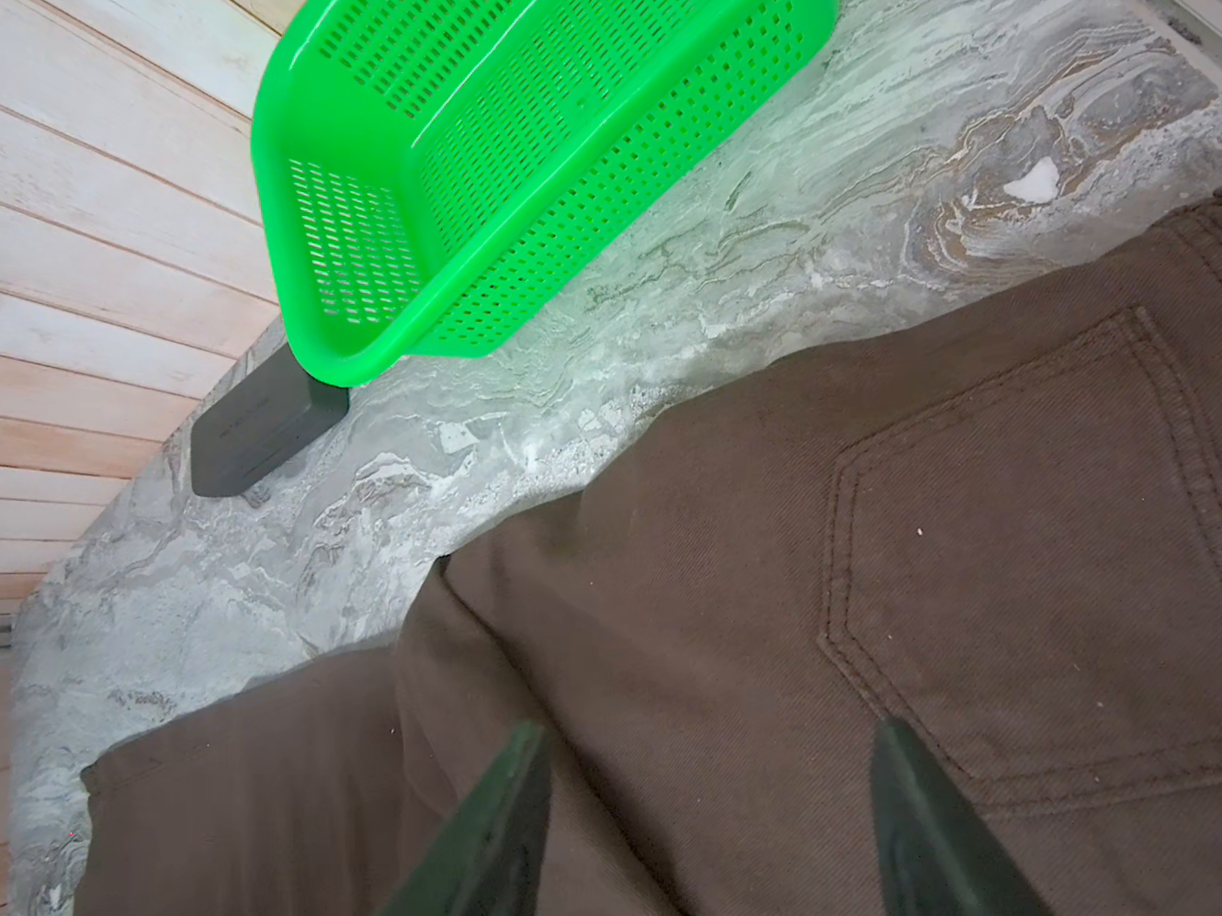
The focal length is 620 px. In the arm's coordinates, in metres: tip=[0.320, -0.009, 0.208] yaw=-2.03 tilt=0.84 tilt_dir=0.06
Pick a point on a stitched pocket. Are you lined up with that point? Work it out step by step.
Stitched pocket: at (1055, 615)
Spot straight below the gripper: (883, 651)
Offset right in the picture ≈ 0.051 m
Offset up in the picture ≈ 0.011 m
Picture right, in the arm's axes = (cos(yaw), sin(yaw)) = (cos(-2.03), sin(-2.03)) = (-0.443, -0.896)
Picture up, in the arm's axes = (-sin(yaw), cos(yaw)) = (0.896, -0.443)
Move = offset right × picture right + offset up × picture up = 0.051 × (-0.443, -0.896) + 0.011 × (0.896, -0.443) = (-0.013, -0.051) m
New position = tip + move = (0.320, -0.009) + (-0.013, -0.051) = (0.307, -0.060) m
Length of the move = √((-0.013)² + (-0.051)²) = 0.053 m
Lined up (within 0.02 m)? 0.053 ≥ 0.02, so no
